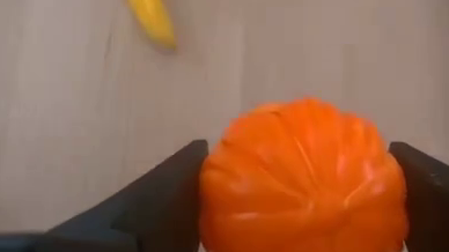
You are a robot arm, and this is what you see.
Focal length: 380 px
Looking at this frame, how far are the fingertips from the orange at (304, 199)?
Around 1.1 inches.
